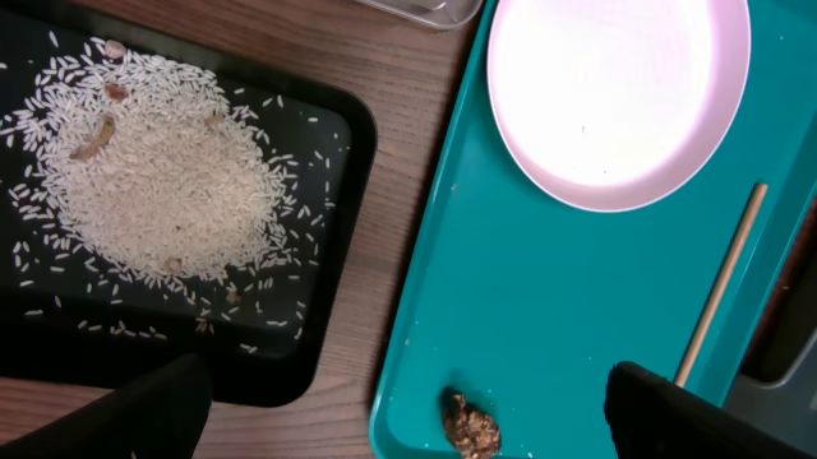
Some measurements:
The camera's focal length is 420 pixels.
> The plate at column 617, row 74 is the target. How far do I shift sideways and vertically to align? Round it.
14 centimeters to the right; 4 centimeters up
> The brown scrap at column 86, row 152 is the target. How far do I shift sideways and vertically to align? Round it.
18 centimeters to the left; 1 centimeter up
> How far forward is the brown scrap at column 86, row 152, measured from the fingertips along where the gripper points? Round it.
about 15 centimeters
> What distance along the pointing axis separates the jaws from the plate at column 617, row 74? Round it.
about 23 centimeters
